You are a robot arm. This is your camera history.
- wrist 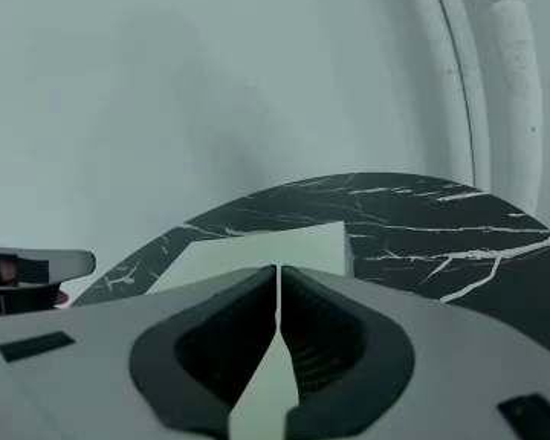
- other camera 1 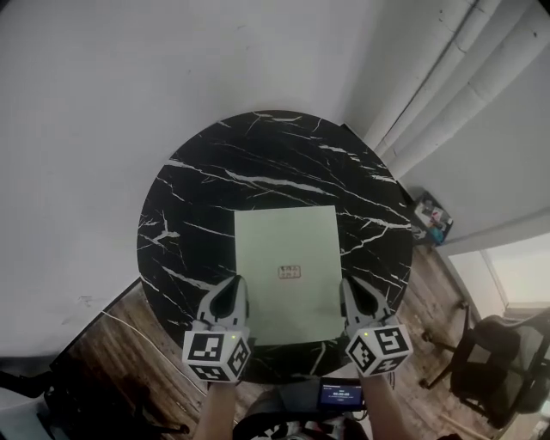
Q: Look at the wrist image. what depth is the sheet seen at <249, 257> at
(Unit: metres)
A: about 0.264m
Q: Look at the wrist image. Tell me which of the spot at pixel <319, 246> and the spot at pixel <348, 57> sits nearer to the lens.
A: the spot at pixel <319, 246>
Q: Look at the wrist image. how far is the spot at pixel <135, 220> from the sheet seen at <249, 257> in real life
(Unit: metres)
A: about 0.486m
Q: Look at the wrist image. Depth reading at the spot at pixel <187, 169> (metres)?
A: about 0.591m
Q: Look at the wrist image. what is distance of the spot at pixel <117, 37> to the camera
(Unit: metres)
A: about 0.405m
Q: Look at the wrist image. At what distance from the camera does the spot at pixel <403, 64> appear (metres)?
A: about 0.648m
